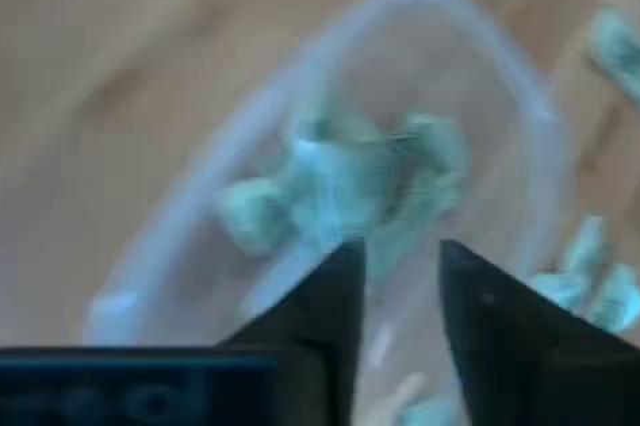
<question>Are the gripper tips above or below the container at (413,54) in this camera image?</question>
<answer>below</answer>
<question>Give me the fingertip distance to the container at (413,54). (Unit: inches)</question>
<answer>3.9</answer>
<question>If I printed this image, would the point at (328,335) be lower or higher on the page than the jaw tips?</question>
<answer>lower</answer>
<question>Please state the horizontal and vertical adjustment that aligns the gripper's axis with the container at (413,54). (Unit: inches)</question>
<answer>right 0.3; up 1.8</answer>
